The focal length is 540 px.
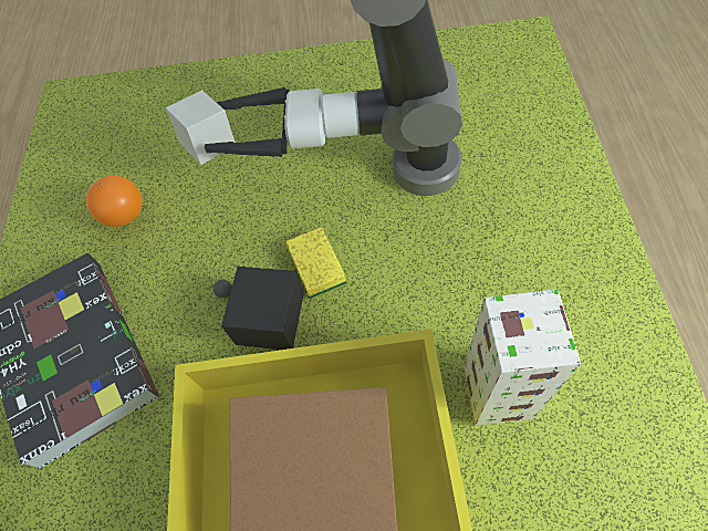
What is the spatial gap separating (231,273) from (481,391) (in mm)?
386

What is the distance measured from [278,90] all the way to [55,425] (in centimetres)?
52.7

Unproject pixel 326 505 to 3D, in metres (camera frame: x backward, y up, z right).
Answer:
(-0.532, -0.235, -0.027)

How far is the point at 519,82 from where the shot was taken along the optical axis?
902 millimetres

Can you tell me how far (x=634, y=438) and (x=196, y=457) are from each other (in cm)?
50.2

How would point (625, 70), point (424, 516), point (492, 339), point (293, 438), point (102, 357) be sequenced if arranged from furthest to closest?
point (625, 70) → point (102, 357) → point (424, 516) → point (293, 438) → point (492, 339)

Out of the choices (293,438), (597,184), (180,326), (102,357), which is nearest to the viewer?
(293,438)

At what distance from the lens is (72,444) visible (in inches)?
26.00

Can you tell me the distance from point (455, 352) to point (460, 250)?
150mm

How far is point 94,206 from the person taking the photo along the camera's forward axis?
773 mm

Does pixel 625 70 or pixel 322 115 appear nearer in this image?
pixel 322 115

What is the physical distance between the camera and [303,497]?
53.5 cm

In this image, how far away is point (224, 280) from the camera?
2.422ft

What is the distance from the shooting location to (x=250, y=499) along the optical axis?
538 mm

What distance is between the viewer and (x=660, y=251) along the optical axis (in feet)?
5.041

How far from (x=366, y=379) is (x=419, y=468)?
121 mm

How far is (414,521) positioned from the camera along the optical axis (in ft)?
1.944

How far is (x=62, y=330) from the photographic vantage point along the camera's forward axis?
0.708 m

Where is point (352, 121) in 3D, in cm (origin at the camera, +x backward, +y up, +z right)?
(-71.9, 19.2, -0.2)

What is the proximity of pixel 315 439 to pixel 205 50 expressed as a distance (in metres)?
1.957

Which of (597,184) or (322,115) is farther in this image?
(597,184)

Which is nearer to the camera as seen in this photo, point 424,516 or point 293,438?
point 293,438

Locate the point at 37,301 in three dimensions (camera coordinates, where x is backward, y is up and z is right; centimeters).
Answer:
(-73.3, -4.9, -42.9)
